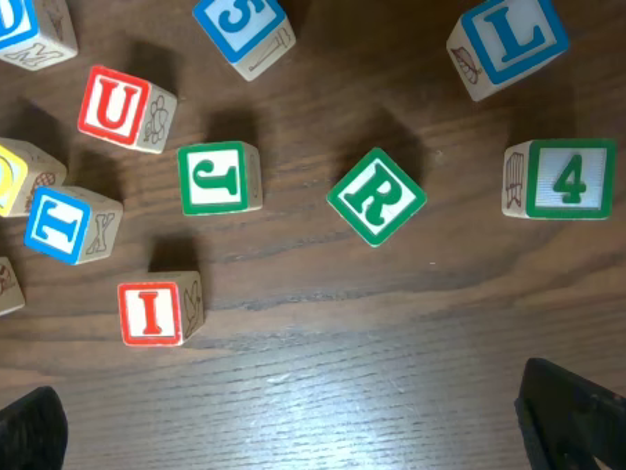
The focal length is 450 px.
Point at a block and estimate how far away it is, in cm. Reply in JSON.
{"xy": [162, 299], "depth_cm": 20.3}
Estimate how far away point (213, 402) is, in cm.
23.8
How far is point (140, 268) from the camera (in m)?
0.237
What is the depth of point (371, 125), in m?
0.208
